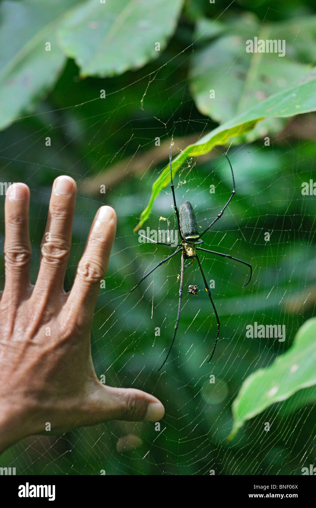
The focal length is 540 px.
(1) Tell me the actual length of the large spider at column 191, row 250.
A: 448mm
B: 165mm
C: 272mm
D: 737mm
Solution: B
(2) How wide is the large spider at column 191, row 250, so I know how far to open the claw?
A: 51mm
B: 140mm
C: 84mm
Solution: C
